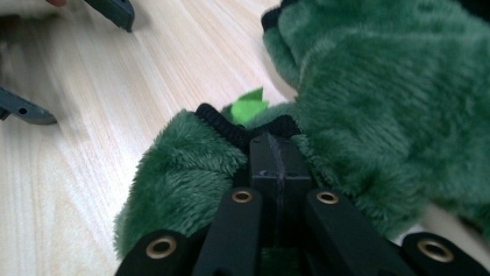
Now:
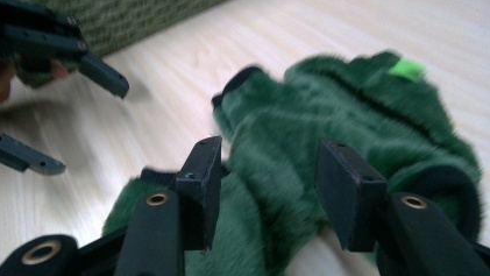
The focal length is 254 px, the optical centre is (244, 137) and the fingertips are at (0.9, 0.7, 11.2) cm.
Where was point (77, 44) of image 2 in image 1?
out of view
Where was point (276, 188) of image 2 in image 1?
[363, 145]
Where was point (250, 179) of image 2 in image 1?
[320, 136]
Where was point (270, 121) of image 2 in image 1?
[362, 45]
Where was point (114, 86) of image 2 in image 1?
[115, 12]
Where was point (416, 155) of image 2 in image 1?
out of view
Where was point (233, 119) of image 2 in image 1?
[296, 43]
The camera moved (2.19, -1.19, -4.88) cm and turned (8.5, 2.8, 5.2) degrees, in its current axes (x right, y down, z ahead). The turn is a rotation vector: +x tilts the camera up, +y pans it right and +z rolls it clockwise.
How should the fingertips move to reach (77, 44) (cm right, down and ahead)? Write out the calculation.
In image 1: out of view, so can't triangulate
Depth by eye ≈ 20.3 cm
Right of the camera ≈ -13.5 cm
Down from the camera ≈ -7.5 cm
From the fingertips = (right, down, depth) - fingertips = (-13.5, -7.5, 20.3) - (0.9, 0.7, 11.2) = (-14.4, -8.2, 9.1) cm
Between the fingers? no
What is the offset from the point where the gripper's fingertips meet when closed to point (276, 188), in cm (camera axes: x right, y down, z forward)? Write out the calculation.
In image 1: (363, 145)
Lens distortion: small
With the camera's turn undone = (363, 145) rotated by (-8.5, -2.8, -5.2) degrees = (351, 172)
Shift in x = 351 - 276 = 75 px
Pixels from centre = 351 - 244 = 107 px
Depth = (focal length × move right - pixels from centre × move ahead) / shift = (254 × 2.19 - 107 × (-4.88)) / 75 = (556.26 - (-522.16)) / 75 = 1078.42 / 75 = 14.4 cm
Right of the camera = (x - centre x) × depth / focal length = (276 - 244) × 14.4 / 254 = 1.8 cm
Down from the camera = (y - centre y) × depth / focal length = (188 - 137) × 14.4 / 254 = 2.9 cm
From the fingertips = (right, down, depth) - fingertips = (1.8, 2.9, 14.4) - (0.9, 0.7, 11.2) = (0.9, 2.2, 3.2) cm
Between the fingers? no
